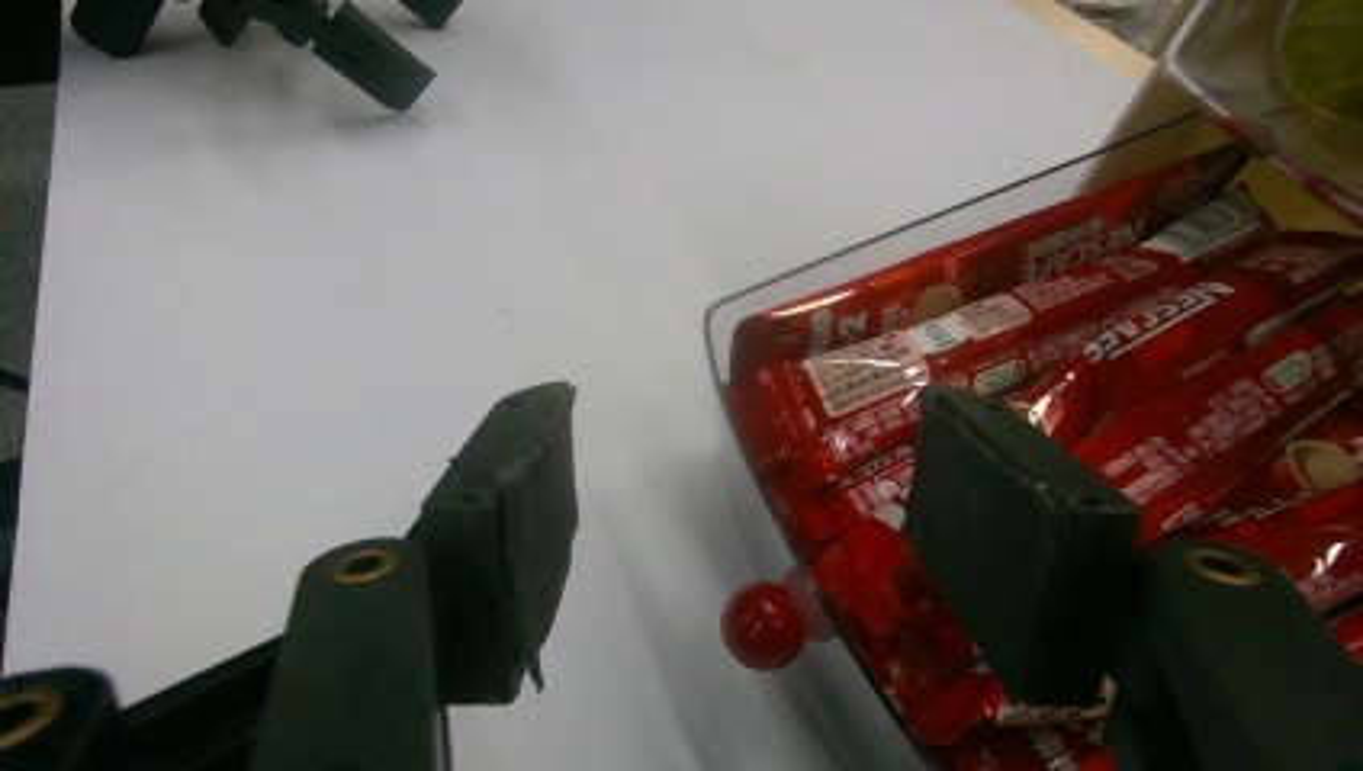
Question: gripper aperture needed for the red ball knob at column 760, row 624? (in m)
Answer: 0.015

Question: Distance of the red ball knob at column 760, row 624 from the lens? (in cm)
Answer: 13.5

